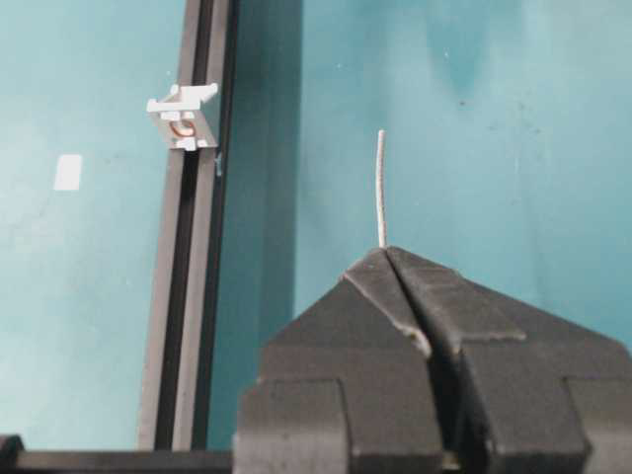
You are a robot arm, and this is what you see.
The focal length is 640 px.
the surface at (456, 71) camera depth (mm) = 299
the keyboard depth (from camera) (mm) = not in view
